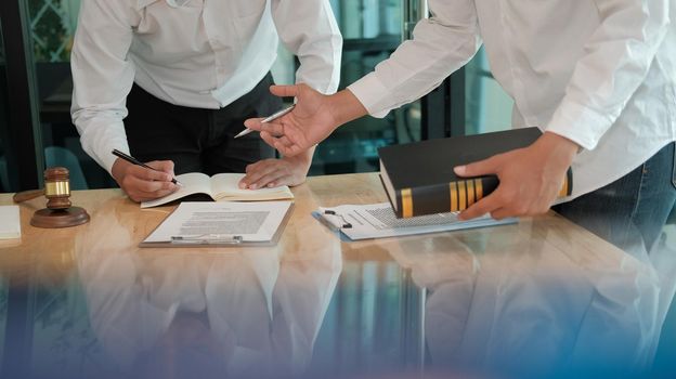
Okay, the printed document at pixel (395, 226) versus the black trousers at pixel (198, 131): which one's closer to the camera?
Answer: the printed document
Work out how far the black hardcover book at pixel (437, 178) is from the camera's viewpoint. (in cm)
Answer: 198.2 centimeters
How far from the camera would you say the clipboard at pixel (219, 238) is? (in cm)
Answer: 212.6 centimeters
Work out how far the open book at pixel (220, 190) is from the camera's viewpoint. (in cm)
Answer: 242.1 centimeters
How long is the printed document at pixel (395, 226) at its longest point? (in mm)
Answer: 317 millimeters
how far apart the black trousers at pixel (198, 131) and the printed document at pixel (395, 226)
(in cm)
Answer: 75.6 centimeters
